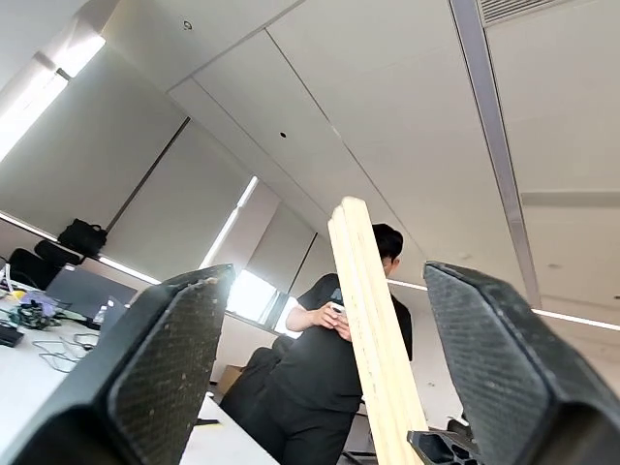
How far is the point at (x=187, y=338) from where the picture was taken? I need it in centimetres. roughly 7.2 centimetres
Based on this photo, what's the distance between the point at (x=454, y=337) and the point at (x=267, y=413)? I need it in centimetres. roughly 116.1 centimetres
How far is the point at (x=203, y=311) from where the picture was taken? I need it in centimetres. roughly 7.9 centimetres
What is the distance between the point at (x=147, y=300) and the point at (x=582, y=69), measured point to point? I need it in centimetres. roughly 201.8 centimetres
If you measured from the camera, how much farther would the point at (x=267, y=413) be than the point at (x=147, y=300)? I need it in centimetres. roughly 100.1 centimetres
